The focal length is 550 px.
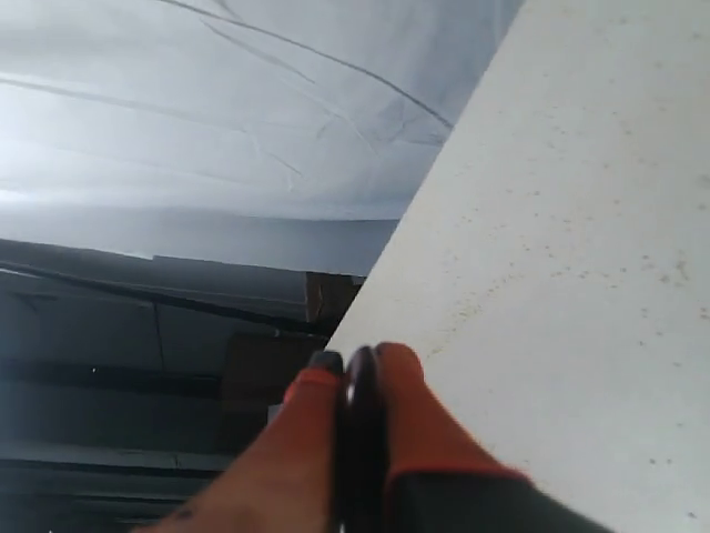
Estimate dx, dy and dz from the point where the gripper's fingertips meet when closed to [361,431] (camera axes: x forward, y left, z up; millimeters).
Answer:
(-29, 0, 2)

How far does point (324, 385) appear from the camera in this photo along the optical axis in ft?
0.325

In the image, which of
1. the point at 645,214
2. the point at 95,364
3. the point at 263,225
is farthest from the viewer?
the point at 95,364

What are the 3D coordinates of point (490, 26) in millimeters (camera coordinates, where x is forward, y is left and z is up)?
(518, -129, 204)

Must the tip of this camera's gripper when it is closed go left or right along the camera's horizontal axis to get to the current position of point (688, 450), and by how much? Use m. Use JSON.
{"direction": "right", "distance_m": 0.110}

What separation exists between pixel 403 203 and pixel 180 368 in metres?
1.743

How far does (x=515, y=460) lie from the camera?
28.9cm

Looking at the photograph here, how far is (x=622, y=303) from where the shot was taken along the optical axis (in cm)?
22.5

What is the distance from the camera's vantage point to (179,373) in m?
2.313

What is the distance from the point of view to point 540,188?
301mm

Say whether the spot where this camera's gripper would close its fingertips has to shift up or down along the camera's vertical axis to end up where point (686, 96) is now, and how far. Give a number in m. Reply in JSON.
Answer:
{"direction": "up", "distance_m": 0.088}

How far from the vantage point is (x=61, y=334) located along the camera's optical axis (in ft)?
6.419

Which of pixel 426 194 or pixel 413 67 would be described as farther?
pixel 413 67

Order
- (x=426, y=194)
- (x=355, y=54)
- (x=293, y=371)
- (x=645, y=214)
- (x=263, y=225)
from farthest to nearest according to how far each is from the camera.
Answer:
(x=293, y=371) → (x=263, y=225) → (x=355, y=54) → (x=426, y=194) → (x=645, y=214)

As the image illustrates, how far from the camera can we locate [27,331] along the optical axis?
1928 millimetres

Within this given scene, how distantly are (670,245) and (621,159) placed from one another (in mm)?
50

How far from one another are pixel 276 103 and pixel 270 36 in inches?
3.70

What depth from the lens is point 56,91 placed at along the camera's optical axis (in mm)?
608

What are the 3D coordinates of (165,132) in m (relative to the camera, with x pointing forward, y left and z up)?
(0.664, 0.227, 0.134)

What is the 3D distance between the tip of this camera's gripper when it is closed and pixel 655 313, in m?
0.141

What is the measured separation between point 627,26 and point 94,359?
2.288 metres

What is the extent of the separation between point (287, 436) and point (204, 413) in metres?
2.678

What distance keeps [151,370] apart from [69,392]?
0.410 metres

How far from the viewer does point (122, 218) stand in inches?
34.35

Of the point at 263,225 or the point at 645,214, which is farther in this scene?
the point at 263,225

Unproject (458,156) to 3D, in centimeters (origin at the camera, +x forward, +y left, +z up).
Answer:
(43.5, -8.4, 6.9)

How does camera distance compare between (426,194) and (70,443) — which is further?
(70,443)
